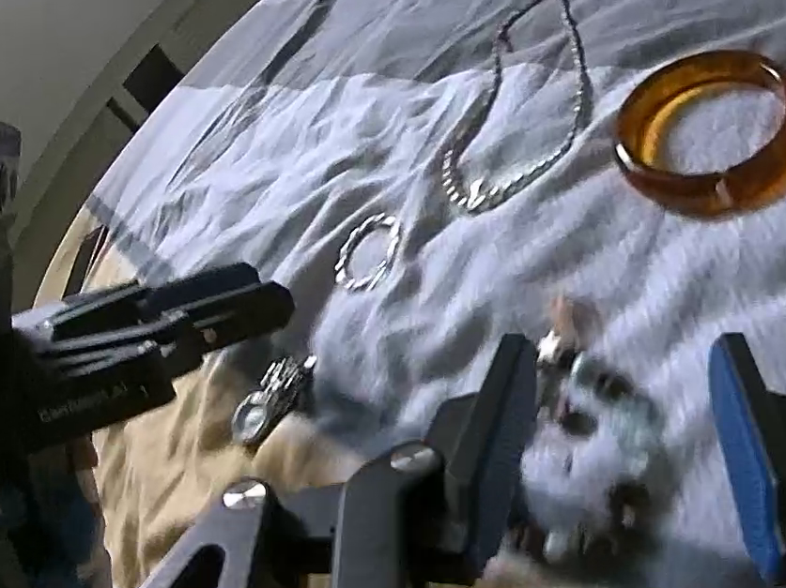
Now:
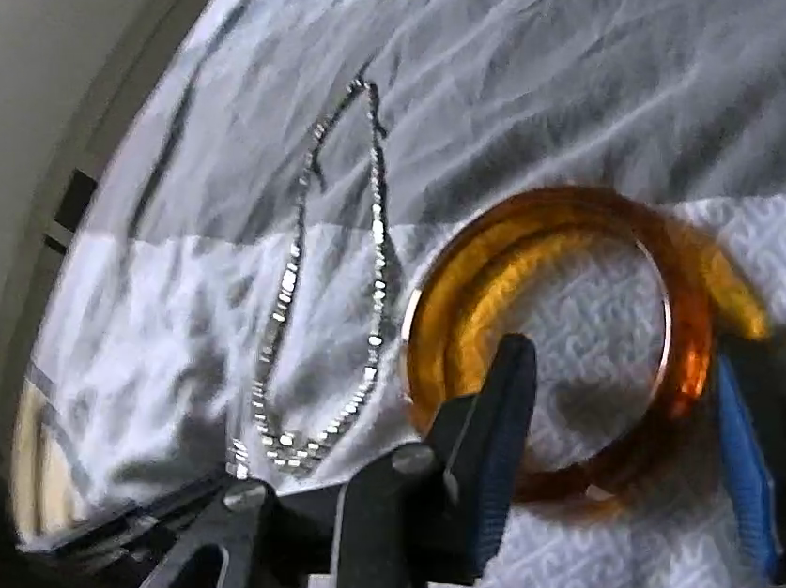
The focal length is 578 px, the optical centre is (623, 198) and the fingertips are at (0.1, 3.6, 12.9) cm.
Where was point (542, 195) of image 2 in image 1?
[714, 55]
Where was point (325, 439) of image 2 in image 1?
[510, 186]
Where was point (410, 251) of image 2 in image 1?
[605, 82]
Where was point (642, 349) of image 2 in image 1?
[758, 130]
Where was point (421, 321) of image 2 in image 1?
[623, 113]
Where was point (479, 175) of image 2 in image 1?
[665, 44]
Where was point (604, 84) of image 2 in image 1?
[752, 9]
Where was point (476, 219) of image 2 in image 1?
[667, 65]
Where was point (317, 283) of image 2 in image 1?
[519, 96]
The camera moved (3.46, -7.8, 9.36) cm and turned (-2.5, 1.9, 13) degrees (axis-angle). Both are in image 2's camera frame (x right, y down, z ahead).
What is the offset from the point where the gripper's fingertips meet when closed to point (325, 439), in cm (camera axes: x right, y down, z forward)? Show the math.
Same point in image 1: (510, 186)
Lens distortion: too large to triangulate
Estimated depth ≈ 14.4 cm
Right of the camera ≈ -8.8 cm
Down from the camera ≈ 7.1 cm
From the fingertips = (right, down, depth) − fingertips = (-8.8, 7.1, 14.4) − (0.1, 3.6, 12.9) = (-8.9, 3.5, 1.5) cm
Between the fingers? no
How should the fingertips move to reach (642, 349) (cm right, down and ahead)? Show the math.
Same point in image 1: (758, 130)
Lens distortion: small
With the camera's turn undone = (758, 130) rotated by (2.5, -1.9, -13) degrees = (717, 78)
Disparity in y = 78 − 349 = -271 px
Pixels from centre = 78 − 198 = -120 px
Depth = (focal length × move down − pixels from centre × move ahead) ÷ disparity = (578 × (-7.8) − (-120) × 9.36) ÷ (-271) = (-4508.4 − (-1123.2)) ÷ (-271) = -3385.2 ÷ (-271) = 12.5 cm
Right of the camera = (x − centre x) × depth ÷ focal length = (642 − 623) × 12.5 ÷ 578 = 0.4 cm
Down from the camera = (y − centre y) × depth ÷ focal length = (349 − 198) × 12.5 ÷ 578 = 3.3 cm
From the fingertips = (right, down, depth) − fingertips = (0.4, 3.3, 12.5) − (0.1, 3.6, 12.9) = (0.3, -0.3, -0.4) cm
Between the fingers? yes
